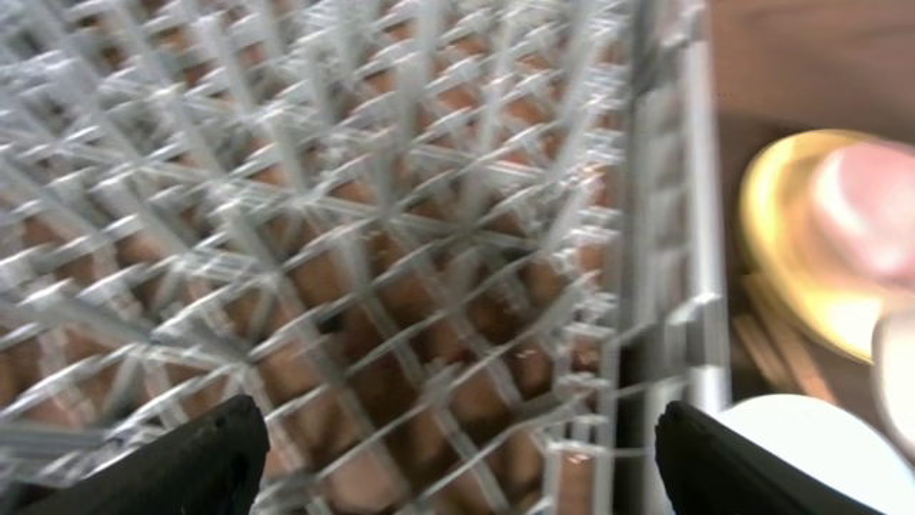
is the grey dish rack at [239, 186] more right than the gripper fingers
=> No.
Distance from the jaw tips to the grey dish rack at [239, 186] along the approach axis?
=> 22 cm.
